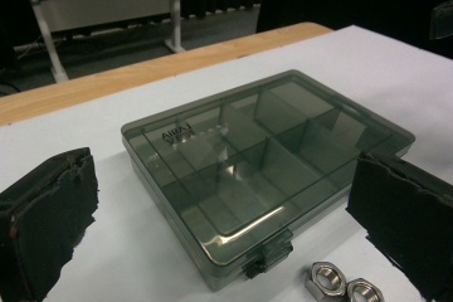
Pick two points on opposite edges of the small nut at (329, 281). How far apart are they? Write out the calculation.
Real size: about 2.3 cm
Opposite edges: (306, 281), (345, 281)
Apparent size = 345 - 306 = 39 px
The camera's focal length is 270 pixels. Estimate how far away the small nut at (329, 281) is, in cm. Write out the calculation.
Depth = focal length * real size / apparent size = 270 * 2.3 / 39 = 15.9 cm
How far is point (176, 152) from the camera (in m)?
0.200
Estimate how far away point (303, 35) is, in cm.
52.0
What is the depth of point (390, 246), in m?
0.076
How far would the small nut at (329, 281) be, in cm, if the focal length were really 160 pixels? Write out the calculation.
Depth = focal length * real size / apparent size = 160 * 2.3 / 39 = 9.4 cm
